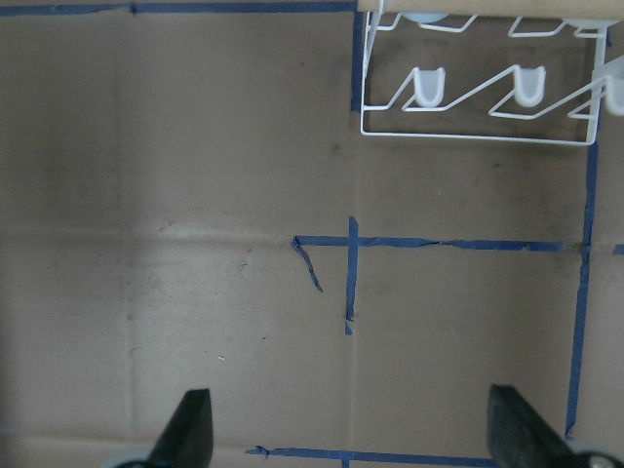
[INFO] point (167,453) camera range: 10.9 centimetres
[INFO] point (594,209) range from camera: 46.0 centimetres
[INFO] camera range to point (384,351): 48.8 centimetres
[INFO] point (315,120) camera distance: 46.8 centimetres
